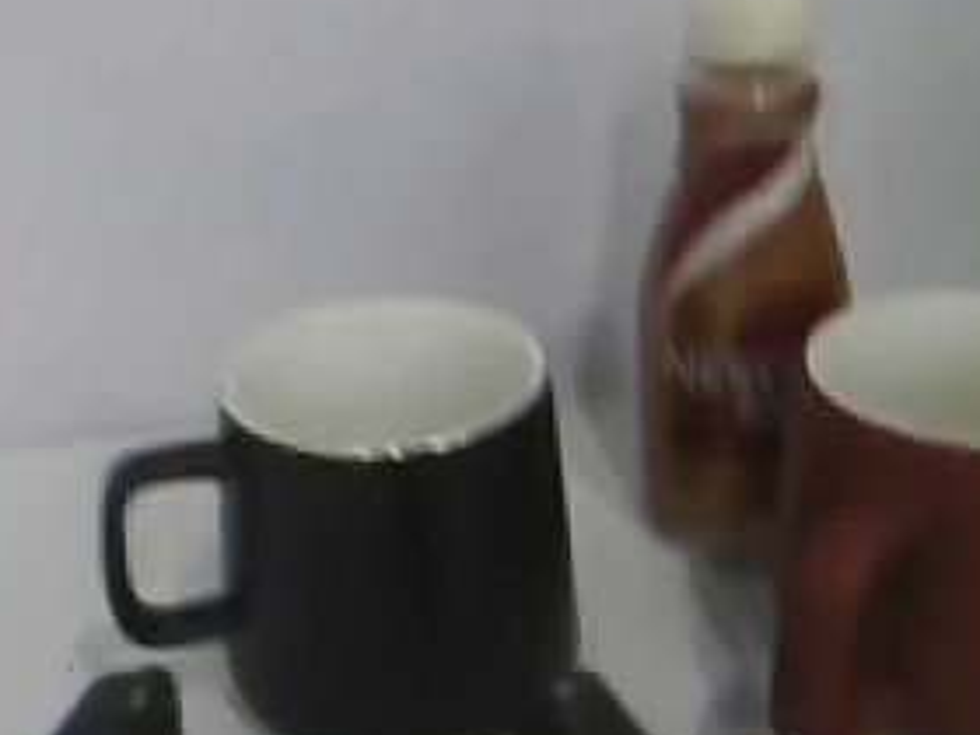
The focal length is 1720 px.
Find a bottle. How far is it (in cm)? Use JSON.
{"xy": [743, 267], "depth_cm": 44.9}
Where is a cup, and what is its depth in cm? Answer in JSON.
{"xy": [978, 495], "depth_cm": 36.4}
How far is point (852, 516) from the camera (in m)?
0.373
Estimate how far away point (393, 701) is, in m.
0.401
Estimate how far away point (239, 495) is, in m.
0.404
